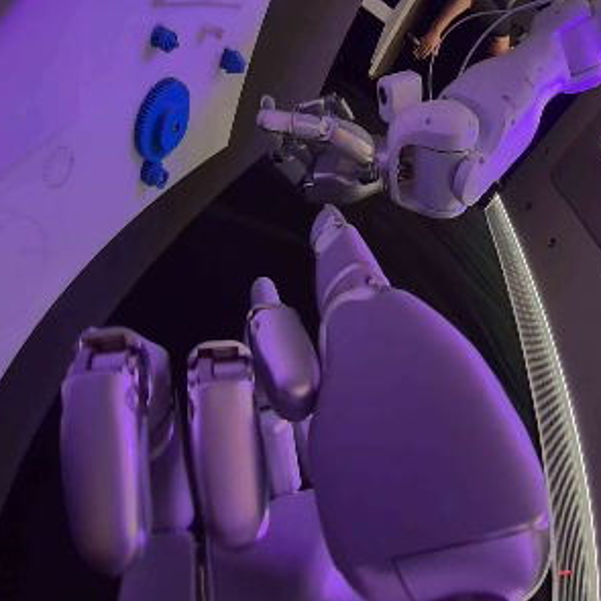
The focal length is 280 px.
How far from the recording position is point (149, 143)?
0.203 metres

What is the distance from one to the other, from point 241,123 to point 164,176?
193 millimetres

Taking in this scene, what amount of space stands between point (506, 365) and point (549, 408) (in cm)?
32.9

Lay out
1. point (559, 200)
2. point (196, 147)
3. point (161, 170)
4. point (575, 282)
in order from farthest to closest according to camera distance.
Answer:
point (559, 200), point (575, 282), point (196, 147), point (161, 170)

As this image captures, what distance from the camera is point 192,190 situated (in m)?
0.361

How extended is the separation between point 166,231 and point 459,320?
4.127 ft

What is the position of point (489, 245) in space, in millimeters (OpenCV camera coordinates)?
(1703, -436, 2083)

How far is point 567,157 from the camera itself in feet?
5.113

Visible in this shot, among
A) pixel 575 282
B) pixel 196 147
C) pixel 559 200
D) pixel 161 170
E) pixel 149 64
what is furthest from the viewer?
pixel 559 200

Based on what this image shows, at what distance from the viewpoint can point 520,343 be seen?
4.734 feet

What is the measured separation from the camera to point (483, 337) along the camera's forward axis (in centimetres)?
123.3

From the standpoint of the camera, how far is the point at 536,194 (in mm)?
1823

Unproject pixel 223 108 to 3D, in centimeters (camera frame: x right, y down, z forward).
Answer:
(-10.0, -18.9, 30.8)

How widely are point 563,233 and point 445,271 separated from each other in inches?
46.22

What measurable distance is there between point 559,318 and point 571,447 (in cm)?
69.1

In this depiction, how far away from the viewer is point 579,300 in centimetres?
108.7

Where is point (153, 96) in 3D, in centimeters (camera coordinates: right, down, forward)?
(-12.1, -13.0, 18.6)

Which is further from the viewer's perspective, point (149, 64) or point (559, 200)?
point (559, 200)

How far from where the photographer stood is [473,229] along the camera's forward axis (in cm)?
200.8

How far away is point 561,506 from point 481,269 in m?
1.341

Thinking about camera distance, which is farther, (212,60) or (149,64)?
(212,60)

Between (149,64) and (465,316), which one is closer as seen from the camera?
(149,64)

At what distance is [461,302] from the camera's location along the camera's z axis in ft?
4.180
